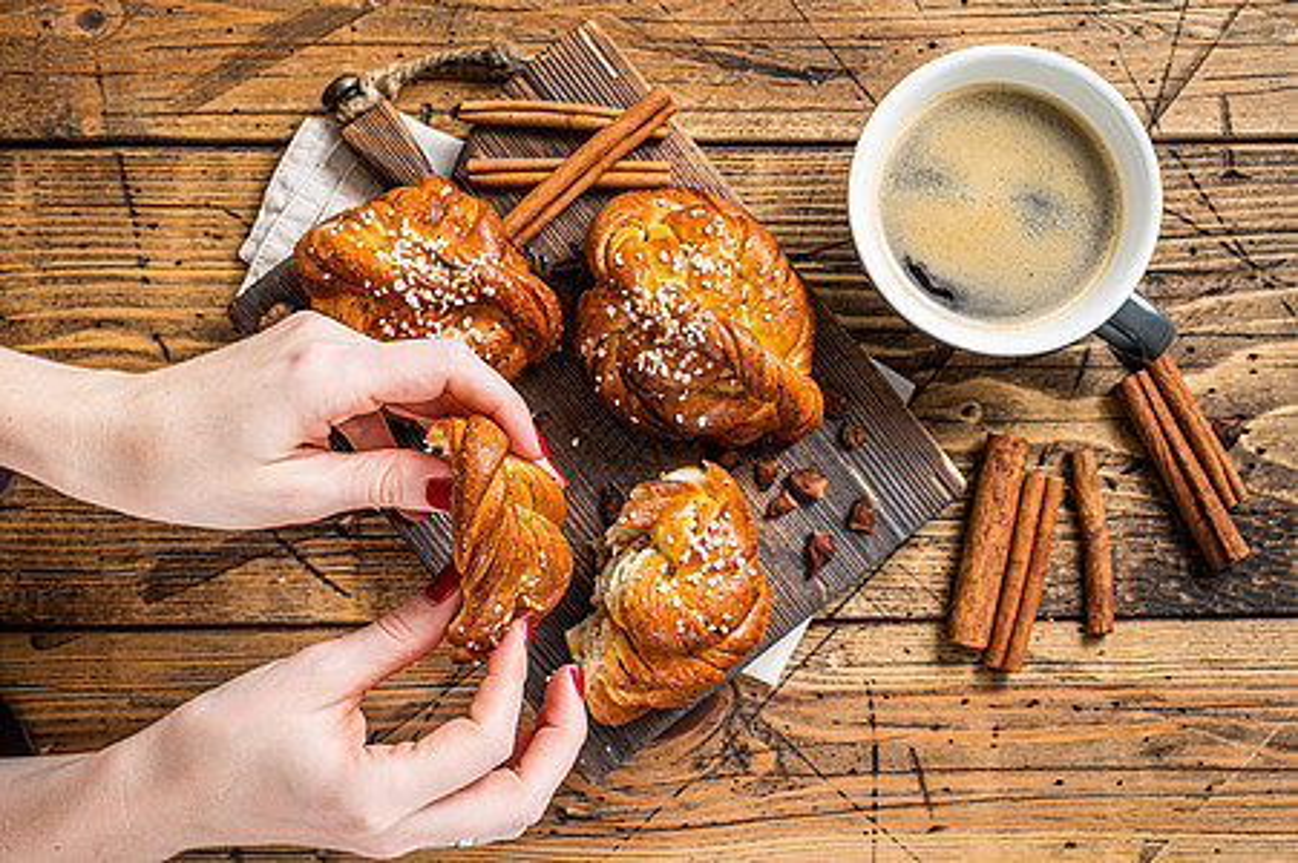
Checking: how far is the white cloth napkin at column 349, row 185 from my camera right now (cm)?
Approximately 58.0 cm.
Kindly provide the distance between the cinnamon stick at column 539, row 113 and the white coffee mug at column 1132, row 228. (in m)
Approximately 0.229 m.
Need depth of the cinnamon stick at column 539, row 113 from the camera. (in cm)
Approximately 55.4 cm.
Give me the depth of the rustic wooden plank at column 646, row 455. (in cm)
Approximately 56.1 cm.
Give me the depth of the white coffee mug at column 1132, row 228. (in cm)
Approximately 52.1 cm.
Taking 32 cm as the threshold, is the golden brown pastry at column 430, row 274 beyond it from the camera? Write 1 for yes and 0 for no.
1
